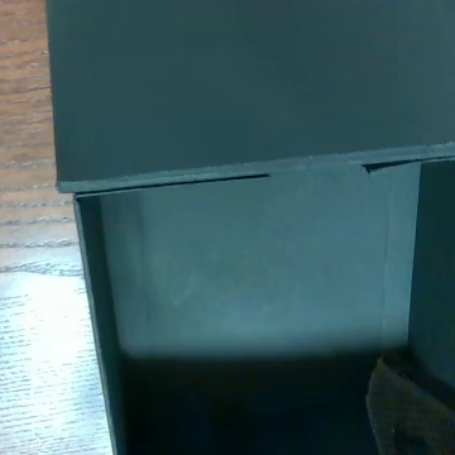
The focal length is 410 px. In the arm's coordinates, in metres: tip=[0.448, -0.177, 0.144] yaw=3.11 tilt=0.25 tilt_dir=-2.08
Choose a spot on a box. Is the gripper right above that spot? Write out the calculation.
Box: pixel (302, 159)
Going straight down, the gripper lands at: (146, 224)
Gap right in the picture ≈ 0.056 m
Gap up in the picture ≈ 0.045 m
Picture right, in the arm's axes = (cos(yaw), sin(yaw)) = (cos(3.11), sin(3.11)) = (-1.000, 0.032)
Picture up, in the arm's axes = (-sin(yaw), cos(yaw)) = (-0.032, -1.000)
Move = gap right × picture right + gap up × picture up = 0.056 × (-1.000, 0.032) + 0.045 × (-0.032, -1.000) = (-0.057, -0.043) m
Target = tip + move = (0.448, -0.177) + (-0.057, -0.043) = (0.391, -0.220) m
Length of the move = √((-0.057)² + (-0.043)²) = 0.071 m
Lined up (within 0.02 m)? 0.071 ≥ 0.02, so no
